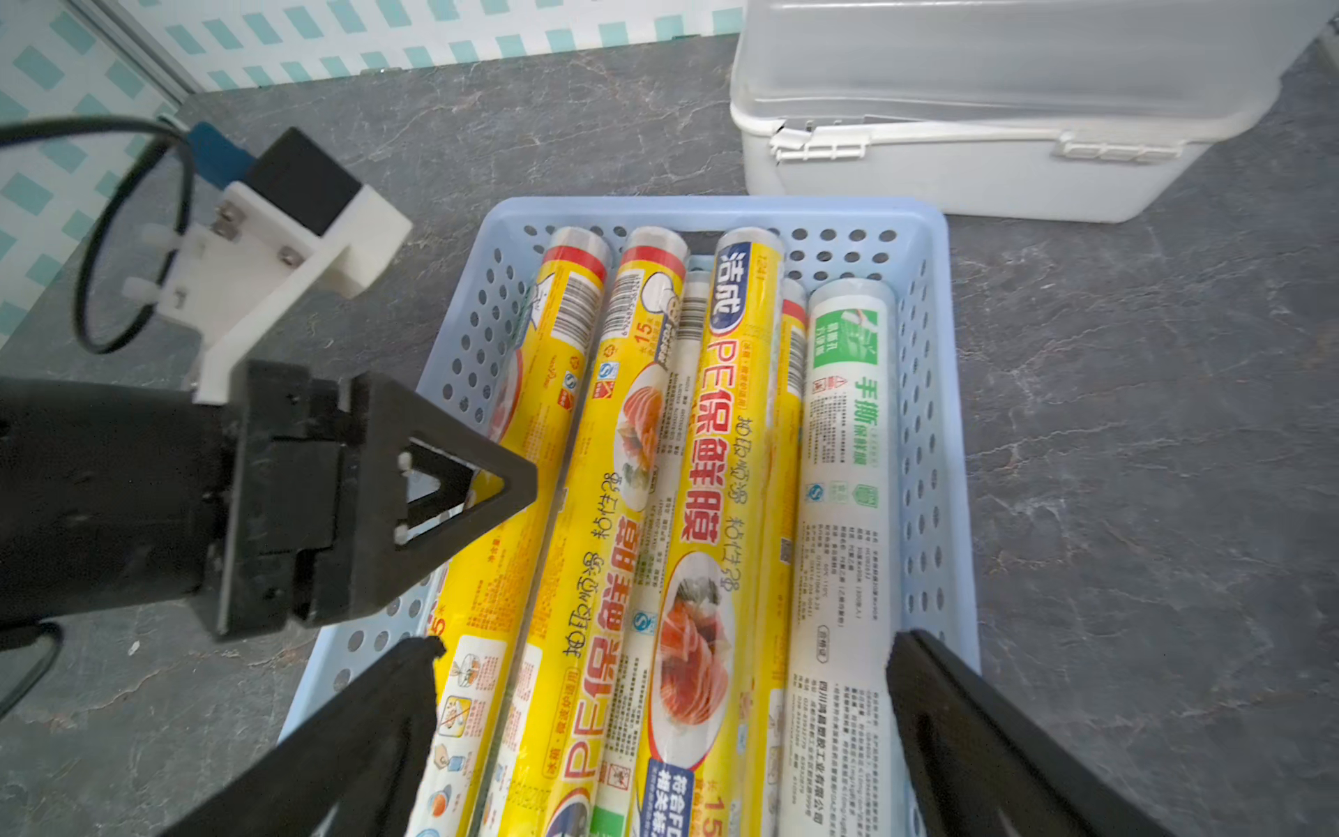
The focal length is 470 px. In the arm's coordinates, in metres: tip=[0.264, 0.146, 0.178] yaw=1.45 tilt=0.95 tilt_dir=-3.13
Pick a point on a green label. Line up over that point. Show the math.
Green label: at (844, 329)
Spot straight below the gripper: (704, 670)
Gap right in the picture ≈ 0.078 m
Gap up in the picture ≈ 0.154 m
Picture right, in the arm's axes = (cos(yaw), sin(yaw)) = (cos(1.45), sin(1.45)) = (0.121, 0.993)
Picture up, in the arm's axes = (-sin(yaw), cos(yaw)) = (-0.993, 0.121)
Move = gap right · picture right + gap up · picture up = 0.078 · (0.121, 0.993) + 0.154 · (-0.993, 0.121) = (-0.143, 0.096) m
Target = tip + move = (0.264, 0.146) + (-0.143, 0.096) = (0.121, 0.242) m
Distance to move = √((-0.143)² + 0.096²) = 0.172 m
Already lined up (within 0.02 m)? 0.172 ≥ 0.02, so no
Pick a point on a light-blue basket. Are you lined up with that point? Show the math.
Light-blue basket: at (848, 236)
Spot straight below the gripper: (704, 670)
Gap right in the picture ≈ 0.084 m
Gap up in the picture ≈ 0.196 m
Picture right, in the arm's axes = (cos(yaw), sin(yaw)) = (cos(1.45), sin(1.45)) = (0.121, 0.993)
Picture up, in the arm's axes = (-sin(yaw), cos(yaw)) = (-0.993, 0.121)
Move = gap right · picture right + gap up · picture up = 0.084 · (0.121, 0.993) + 0.196 · (-0.993, 0.121) = (-0.184, 0.107) m
Target = tip + move = (0.264, 0.146) + (-0.184, 0.107) = (0.080, 0.253) m
Distance to move = √((-0.184)² + 0.107²) = 0.213 m
Lined up (within 0.02 m)? 0.213 ≥ 0.02, so no
